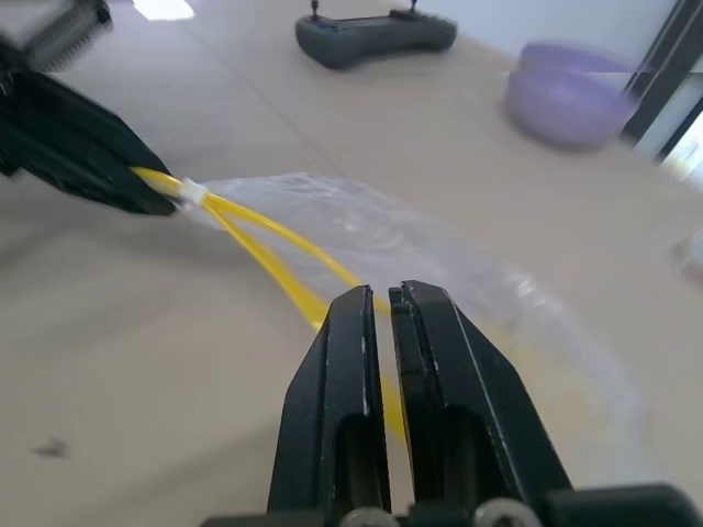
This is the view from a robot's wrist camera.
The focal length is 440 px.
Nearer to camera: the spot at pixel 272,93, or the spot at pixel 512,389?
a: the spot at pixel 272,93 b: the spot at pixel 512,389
b
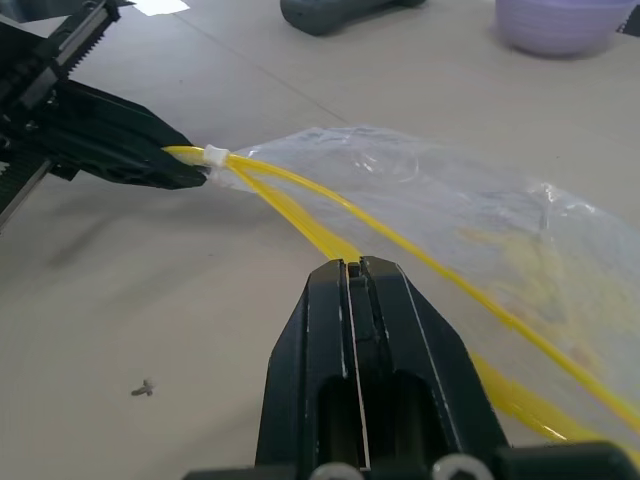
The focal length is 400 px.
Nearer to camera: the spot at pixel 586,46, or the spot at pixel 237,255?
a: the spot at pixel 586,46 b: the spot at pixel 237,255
b
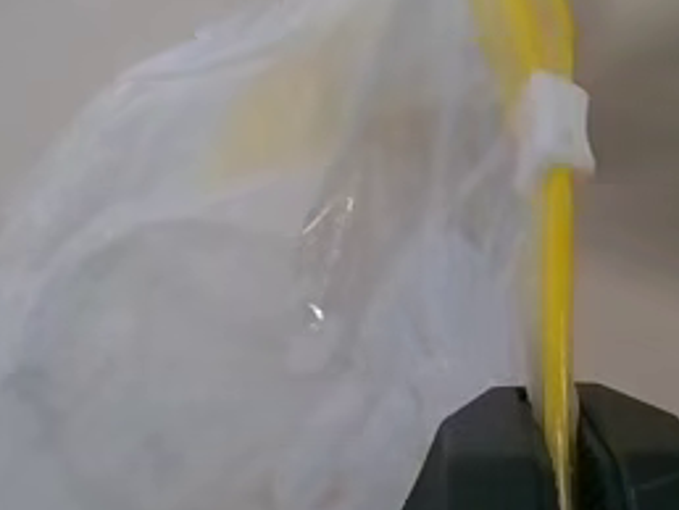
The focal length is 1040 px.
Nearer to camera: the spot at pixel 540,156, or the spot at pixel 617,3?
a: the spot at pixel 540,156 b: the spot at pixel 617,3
a
